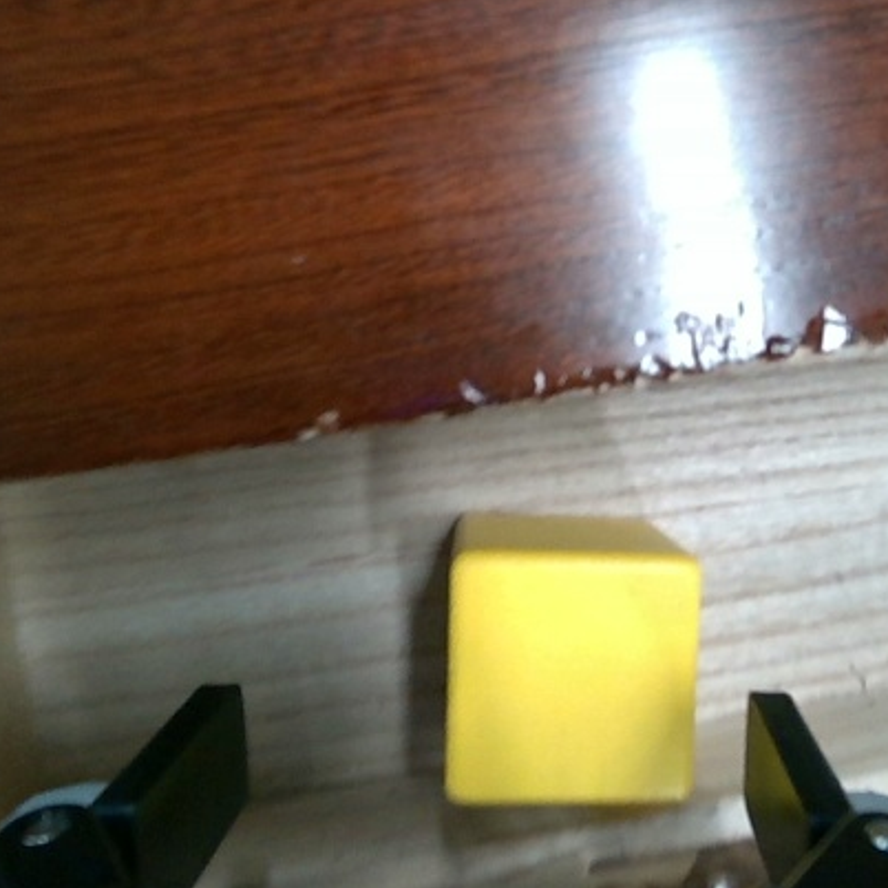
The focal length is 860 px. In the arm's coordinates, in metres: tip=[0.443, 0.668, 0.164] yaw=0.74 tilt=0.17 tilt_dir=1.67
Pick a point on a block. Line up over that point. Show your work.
Block: at (575, 654)
Spot straight below the gripper: (503, 707)
Offset right in the image ≈ 0.014 m
Offset up in the image ≈ 0.010 m
Image right, in the arm's axes = (cos(yaw), sin(yaw)) = (cos(0.74), sin(0.74)) = (0.738, 0.674)
Image up, in the arm's axes = (-sin(yaw), cos(yaw)) = (-0.674, 0.738)
Move = offset right · image right + offset up · image up = 0.014 · (0.738, 0.674) + 0.010 · (-0.674, 0.738) = (0.004, 0.017) m
New position = tip + move = (0.443, 0.668) + (0.004, 0.017) = (0.447, 0.685) m
Length of the move = √(0.004² + 0.017²) = 0.017 m
Lined up already (within 0.02 m)? 0.017 < 0.02, so yes
